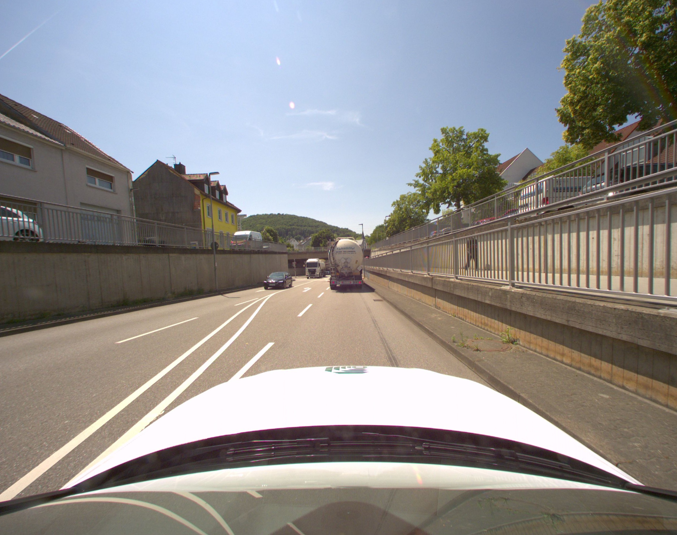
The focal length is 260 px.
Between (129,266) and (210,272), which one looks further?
(210,272)

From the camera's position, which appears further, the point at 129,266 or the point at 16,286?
the point at 129,266

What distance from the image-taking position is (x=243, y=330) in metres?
6.77

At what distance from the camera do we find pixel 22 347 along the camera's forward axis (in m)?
5.69

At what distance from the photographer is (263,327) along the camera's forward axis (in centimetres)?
695

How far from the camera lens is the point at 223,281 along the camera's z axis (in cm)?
2046

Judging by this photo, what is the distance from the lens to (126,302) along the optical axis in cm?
1131

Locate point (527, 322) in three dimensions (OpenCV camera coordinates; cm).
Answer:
(310, 88, 417)

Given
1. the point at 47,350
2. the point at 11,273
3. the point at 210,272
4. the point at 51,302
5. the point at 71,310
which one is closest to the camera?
the point at 47,350

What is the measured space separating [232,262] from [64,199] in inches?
416

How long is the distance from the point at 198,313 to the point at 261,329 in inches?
172

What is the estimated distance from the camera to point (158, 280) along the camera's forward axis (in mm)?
13391

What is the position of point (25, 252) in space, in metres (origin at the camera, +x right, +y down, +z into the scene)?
(-9.33, -0.43, 7.87)

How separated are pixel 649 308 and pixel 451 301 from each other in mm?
4869

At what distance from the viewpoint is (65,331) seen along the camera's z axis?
23.3ft

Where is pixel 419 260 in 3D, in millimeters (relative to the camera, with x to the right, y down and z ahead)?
(3358, -281, 10591)

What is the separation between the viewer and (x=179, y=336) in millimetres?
6249

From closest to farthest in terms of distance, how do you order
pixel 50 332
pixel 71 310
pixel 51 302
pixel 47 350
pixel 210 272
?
pixel 47 350
pixel 50 332
pixel 51 302
pixel 71 310
pixel 210 272

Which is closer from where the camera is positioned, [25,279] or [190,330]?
[190,330]

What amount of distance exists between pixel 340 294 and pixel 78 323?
452 inches

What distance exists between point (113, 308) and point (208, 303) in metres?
3.48

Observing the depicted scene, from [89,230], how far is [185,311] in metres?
13.9

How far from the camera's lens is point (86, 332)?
692 cm
